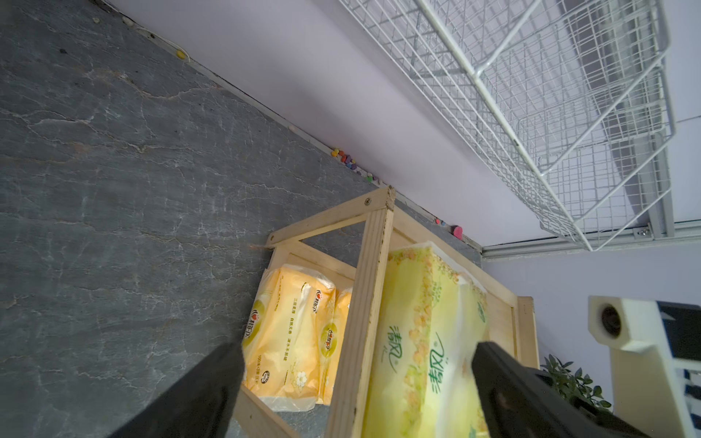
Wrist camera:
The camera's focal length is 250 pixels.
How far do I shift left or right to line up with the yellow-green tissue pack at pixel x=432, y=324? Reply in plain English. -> Looks like 0.049 m right.
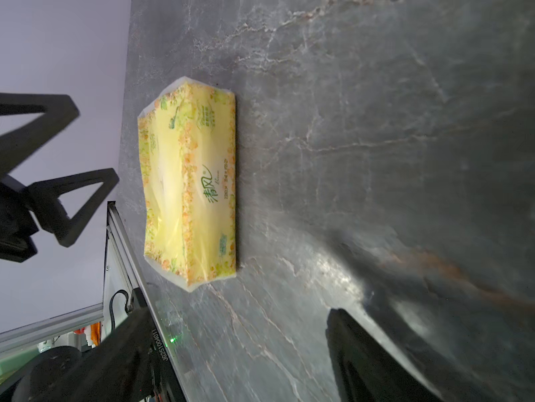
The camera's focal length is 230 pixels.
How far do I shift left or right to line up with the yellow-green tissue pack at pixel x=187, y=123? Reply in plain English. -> Looks like 0.035 m left.
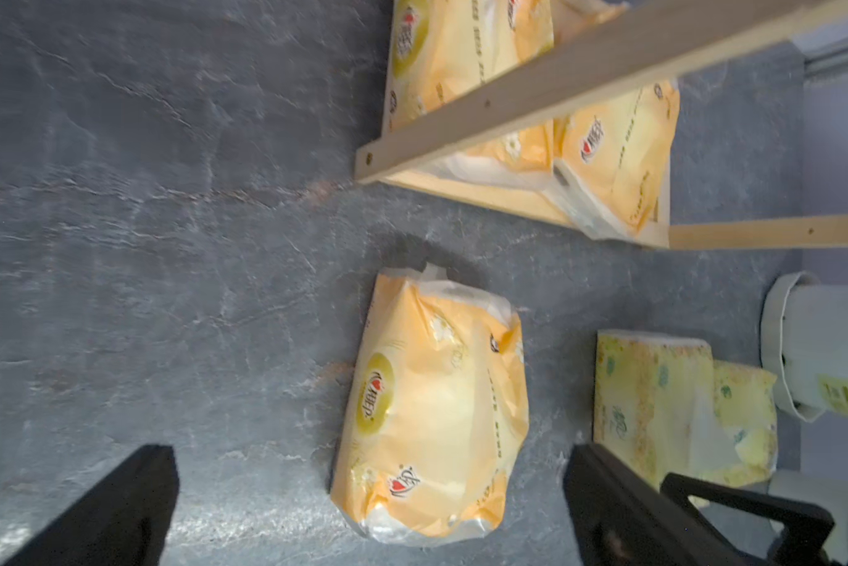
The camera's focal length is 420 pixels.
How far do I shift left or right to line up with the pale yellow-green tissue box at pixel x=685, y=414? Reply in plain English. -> Looks like 0.248 m right.
